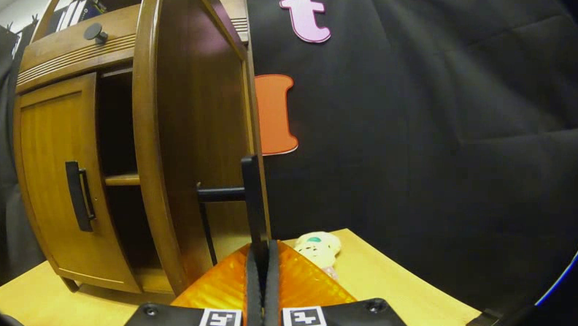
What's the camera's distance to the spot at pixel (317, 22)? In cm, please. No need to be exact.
85

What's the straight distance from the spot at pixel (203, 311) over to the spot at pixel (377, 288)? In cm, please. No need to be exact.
60

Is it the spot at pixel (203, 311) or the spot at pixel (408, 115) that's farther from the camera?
spot at pixel (408, 115)

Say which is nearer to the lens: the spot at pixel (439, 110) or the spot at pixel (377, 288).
spot at pixel (377, 288)

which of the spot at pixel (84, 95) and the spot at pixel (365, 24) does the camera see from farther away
spot at pixel (365, 24)

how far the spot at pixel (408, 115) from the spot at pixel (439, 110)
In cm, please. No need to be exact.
16

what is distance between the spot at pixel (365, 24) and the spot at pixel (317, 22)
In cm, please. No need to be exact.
25

